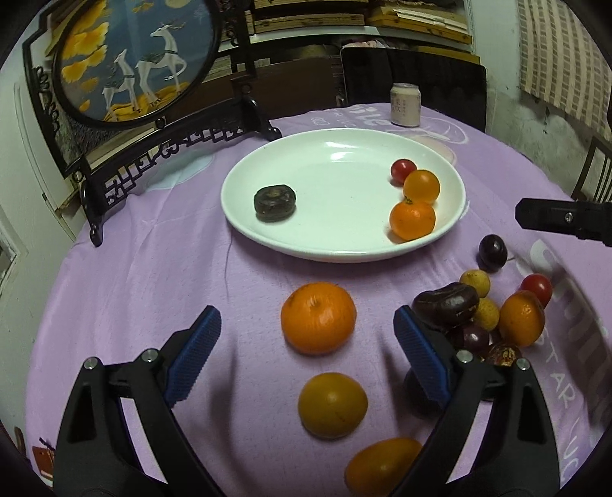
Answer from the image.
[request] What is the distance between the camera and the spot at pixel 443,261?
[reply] 17.3 centimeters
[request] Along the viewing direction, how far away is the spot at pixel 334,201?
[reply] 23.9 centimeters
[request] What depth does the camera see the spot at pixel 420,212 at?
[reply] 16.4 centimeters
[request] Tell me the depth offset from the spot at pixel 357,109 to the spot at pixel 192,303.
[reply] -33.8 centimeters
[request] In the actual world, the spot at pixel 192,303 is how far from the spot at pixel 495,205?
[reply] 33.5 centimeters
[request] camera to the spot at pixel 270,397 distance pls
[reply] 11.8 centimeters
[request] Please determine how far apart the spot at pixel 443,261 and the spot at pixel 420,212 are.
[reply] 4.9 centimeters
